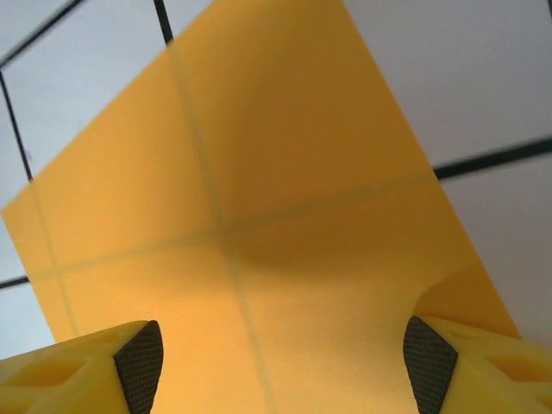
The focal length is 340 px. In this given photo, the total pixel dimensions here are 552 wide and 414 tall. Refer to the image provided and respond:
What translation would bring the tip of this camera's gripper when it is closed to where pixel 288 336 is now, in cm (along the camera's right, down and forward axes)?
(0.2, 0.7, 1.8)

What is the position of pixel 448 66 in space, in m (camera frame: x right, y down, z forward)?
(0.042, -0.035, 0.082)

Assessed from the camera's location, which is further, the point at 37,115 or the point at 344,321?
the point at 37,115

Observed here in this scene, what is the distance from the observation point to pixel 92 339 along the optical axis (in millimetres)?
78

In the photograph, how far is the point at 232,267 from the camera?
0.385 ft

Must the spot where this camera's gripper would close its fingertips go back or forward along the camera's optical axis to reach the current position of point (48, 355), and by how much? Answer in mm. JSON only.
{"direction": "back", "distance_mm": 22}

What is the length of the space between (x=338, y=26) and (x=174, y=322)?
0.117 m

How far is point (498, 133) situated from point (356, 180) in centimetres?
3.5

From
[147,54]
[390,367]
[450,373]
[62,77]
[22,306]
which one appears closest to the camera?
[450,373]

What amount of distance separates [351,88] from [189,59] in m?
0.056

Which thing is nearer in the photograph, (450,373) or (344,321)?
(450,373)

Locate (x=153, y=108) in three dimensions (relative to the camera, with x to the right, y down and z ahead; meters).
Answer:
(-0.044, -0.037, 0.122)

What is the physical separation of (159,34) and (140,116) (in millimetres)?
29

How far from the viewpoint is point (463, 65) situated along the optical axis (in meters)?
0.080

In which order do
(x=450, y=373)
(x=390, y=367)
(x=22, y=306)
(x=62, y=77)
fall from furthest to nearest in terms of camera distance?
1. (x=22, y=306)
2. (x=62, y=77)
3. (x=390, y=367)
4. (x=450, y=373)

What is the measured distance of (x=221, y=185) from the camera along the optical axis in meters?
0.114

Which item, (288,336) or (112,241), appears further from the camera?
(112,241)

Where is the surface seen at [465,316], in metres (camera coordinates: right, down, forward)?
(0.049, 0.027, 0.088)

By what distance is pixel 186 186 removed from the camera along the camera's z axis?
121 millimetres

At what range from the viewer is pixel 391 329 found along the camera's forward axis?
0.317 feet

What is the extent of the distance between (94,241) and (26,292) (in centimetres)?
6.7

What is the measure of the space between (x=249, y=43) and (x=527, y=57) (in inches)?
2.81

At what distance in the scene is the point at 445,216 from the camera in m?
0.086

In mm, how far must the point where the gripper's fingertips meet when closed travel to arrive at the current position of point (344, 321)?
21

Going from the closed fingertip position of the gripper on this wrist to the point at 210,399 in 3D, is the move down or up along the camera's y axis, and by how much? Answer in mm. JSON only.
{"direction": "down", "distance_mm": 39}

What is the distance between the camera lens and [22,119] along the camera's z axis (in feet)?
0.513

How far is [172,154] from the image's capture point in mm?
122
